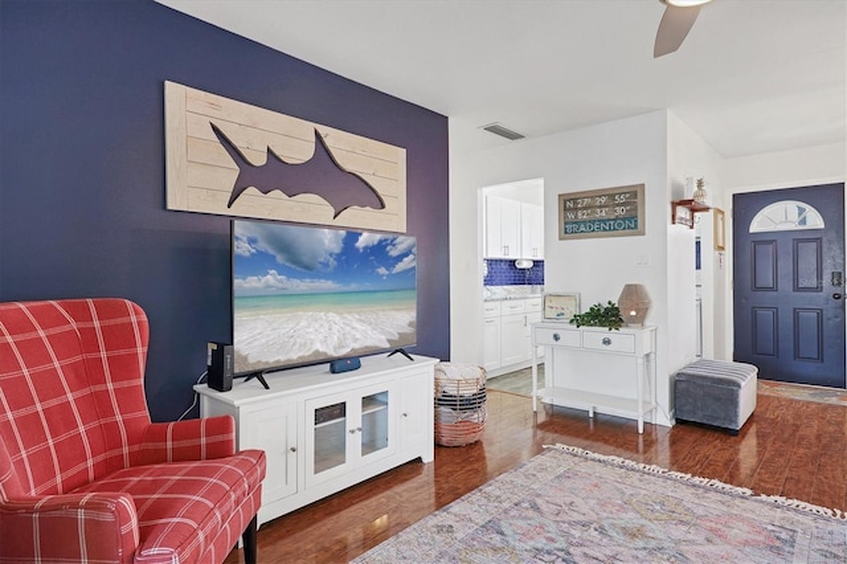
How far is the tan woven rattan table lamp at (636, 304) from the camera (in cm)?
388.1
